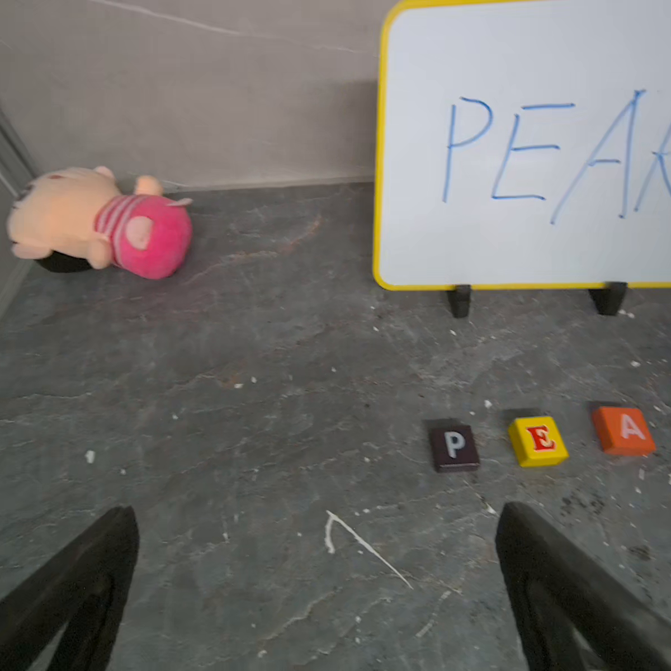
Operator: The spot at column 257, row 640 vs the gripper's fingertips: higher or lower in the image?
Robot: Lower
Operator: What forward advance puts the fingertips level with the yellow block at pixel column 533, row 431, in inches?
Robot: 6.0 inches
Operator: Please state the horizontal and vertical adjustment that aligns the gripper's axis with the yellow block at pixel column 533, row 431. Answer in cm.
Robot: Right by 16.1 centimetres; down by 10.8 centimetres
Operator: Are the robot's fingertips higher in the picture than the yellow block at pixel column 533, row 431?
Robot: No
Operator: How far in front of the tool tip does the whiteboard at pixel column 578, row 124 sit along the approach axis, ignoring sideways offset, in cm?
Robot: 26.0 centimetres
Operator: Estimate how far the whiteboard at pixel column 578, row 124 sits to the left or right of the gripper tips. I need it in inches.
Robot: Right by 7.9 inches
